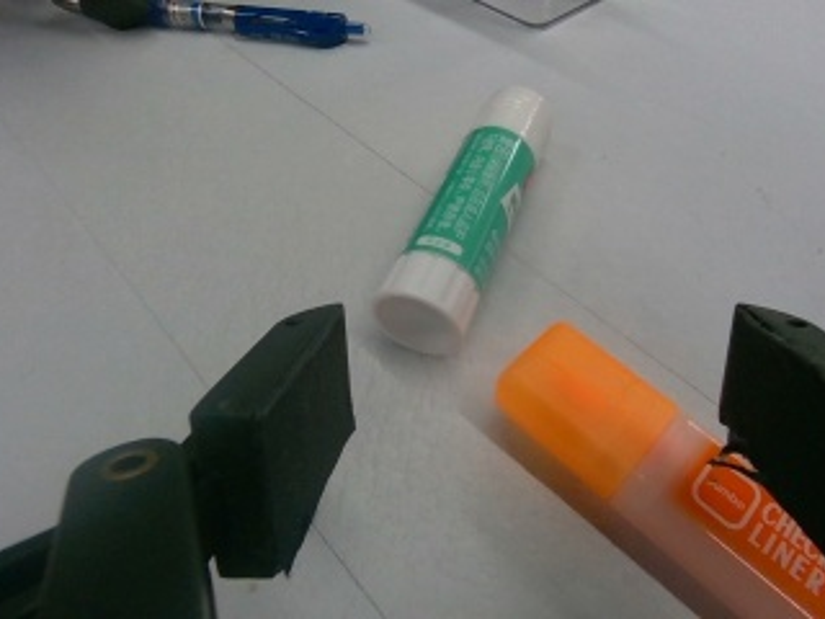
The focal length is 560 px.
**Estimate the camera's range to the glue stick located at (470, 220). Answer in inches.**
The depth is 6.0 inches.

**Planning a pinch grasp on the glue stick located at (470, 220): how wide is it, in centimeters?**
Best guess: 2.3 centimeters.

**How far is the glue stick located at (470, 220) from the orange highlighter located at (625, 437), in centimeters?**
Approximately 6.9 centimeters.

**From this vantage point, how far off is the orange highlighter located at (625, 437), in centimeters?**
Around 12.1 centimeters.

